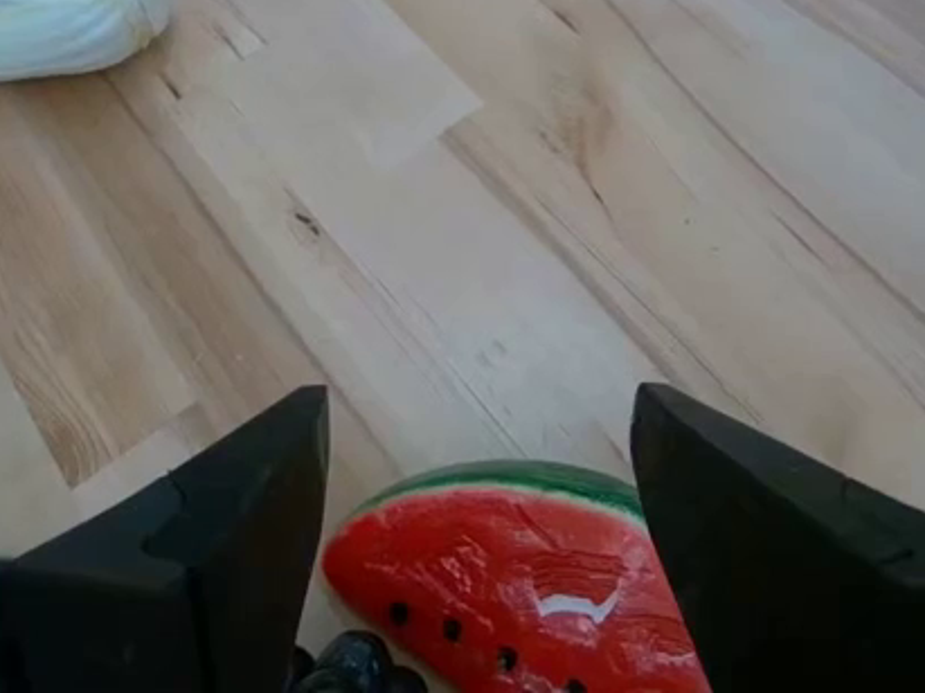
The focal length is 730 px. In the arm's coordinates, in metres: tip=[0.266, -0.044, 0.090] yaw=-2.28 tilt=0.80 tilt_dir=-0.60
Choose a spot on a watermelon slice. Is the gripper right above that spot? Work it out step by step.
Watermelon slice: at (518, 572)
Where the gripper would land: (498, 489)
Error right in the image ~ 0.004 m
Error up in the image ~ -0.017 m
Image right, in the arm's axes = (cos(yaw), sin(yaw)) = (cos(-2.28), sin(-2.28)) = (-0.651, -0.759)
Image up, in the arm's axes = (-sin(yaw), cos(yaw)) = (0.759, -0.651)
Move = error right * image right + error up * image up = 0.004 * (-0.651, -0.759) + (-0.017) * (0.759, -0.651) = (-0.016, 0.008) m
Goal = tip + move = (0.266, -0.044) + (-0.016, 0.008) = (0.250, -0.036) m
Distance to move = sqrt((-0.016)**2 + 0.008**2) = 0.018 m
Lined up (within 0.02 m)? 0.018 < 0.02, so yes
